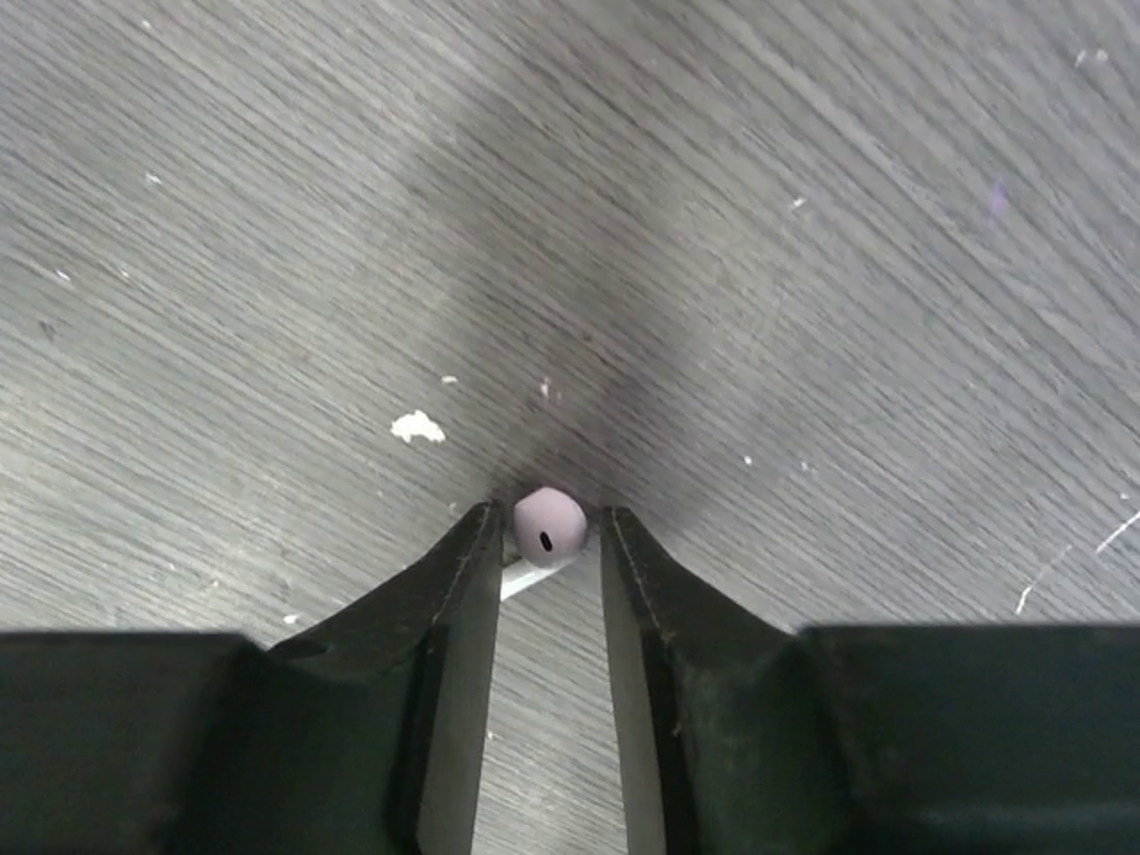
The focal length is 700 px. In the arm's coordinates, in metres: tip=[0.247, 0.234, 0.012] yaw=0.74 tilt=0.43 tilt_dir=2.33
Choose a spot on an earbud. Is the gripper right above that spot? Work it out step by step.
Earbud: pixel (547, 517)
Spot straight below the gripper: (550, 519)
Error right in the image ≈ -0.001 m
Error up in the image ≈ 0.002 m
Image right, in the arm's axes = (cos(yaw), sin(yaw)) = (cos(0.74), sin(0.74)) = (0.738, 0.674)
Image up, in the arm's axes = (-sin(yaw), cos(yaw)) = (-0.674, 0.738)
Move = error right × image right + error up × image up = -0.001 × (0.738, 0.674) + 0.002 × (-0.674, 0.738) = (-0.002, 0.001) m
Target = tip + move = (0.247, 0.234) + (-0.002, 0.001) = (0.245, 0.235) m
Distance to move = √((-0.002)² + 0.001²) = 0.002 m
Lined up (within 0.02 m)? 0.002 < 0.02, so yes
